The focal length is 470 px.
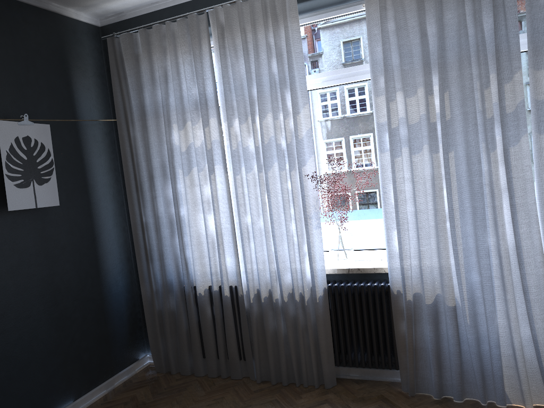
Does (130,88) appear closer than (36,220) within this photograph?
No

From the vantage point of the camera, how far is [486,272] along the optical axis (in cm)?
282

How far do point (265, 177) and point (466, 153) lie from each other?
1317mm

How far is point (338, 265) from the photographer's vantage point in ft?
11.2

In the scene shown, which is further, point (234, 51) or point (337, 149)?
point (337, 149)

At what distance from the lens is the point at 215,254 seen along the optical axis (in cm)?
365

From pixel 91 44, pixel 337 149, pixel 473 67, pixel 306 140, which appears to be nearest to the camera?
pixel 473 67

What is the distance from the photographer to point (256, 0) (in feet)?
10.6

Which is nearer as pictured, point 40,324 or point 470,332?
point 470,332

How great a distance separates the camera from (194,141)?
3.56m

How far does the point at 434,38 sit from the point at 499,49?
0.37 m

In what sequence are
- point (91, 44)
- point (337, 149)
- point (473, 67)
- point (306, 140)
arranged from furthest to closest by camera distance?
1. point (91, 44)
2. point (337, 149)
3. point (306, 140)
4. point (473, 67)

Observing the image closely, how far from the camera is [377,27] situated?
9.68ft

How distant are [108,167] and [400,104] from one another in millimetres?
2411

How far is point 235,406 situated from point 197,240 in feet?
4.05

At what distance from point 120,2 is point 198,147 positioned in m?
1.29

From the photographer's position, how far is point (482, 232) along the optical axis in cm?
281

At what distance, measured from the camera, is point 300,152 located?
10.5ft

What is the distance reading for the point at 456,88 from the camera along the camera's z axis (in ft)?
9.26

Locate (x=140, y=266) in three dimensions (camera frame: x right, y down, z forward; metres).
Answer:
(-1.09, 0.45, 3.89)

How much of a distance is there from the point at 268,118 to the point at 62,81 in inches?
63.4

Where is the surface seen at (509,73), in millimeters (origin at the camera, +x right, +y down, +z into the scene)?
(1346, -784, 2667)

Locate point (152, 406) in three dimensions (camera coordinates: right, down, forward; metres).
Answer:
(-0.87, 1.41, 3.40)
